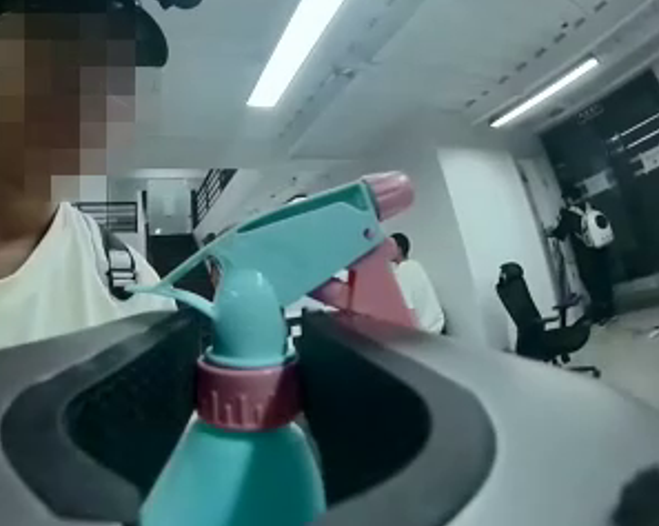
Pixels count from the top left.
[INFO] larger camera distance the spot at (x=462, y=176) or the spot at (x=205, y=67): The spot at (x=462, y=176)
[INFO] the spot at (x=236, y=56)/the spot at (x=376, y=107) farther from lens: The spot at (x=376, y=107)
[INFO] spatial distance the spot at (x=236, y=56) to the spot at (x=433, y=149): 2.3 m
